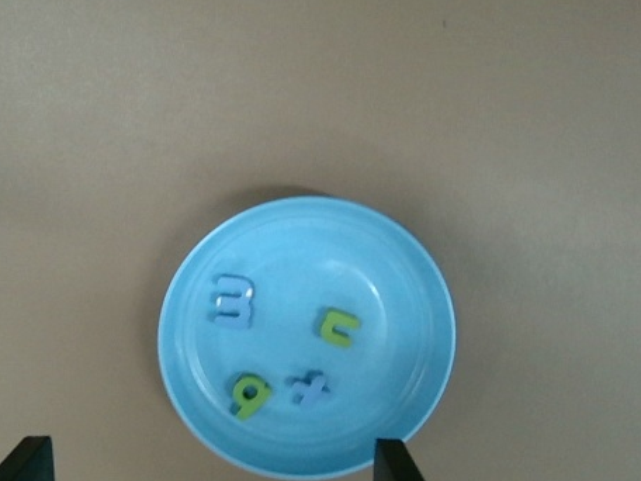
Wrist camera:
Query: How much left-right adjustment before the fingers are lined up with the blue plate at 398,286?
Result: right by 11.3 centimetres
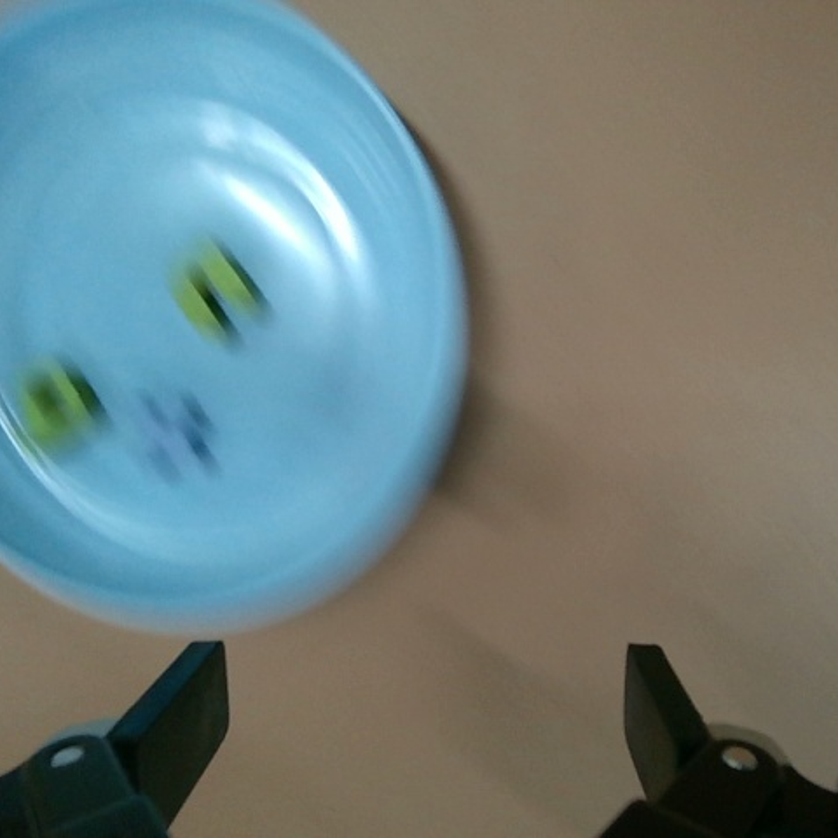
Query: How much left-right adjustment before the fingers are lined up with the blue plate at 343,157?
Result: left by 2.8 centimetres
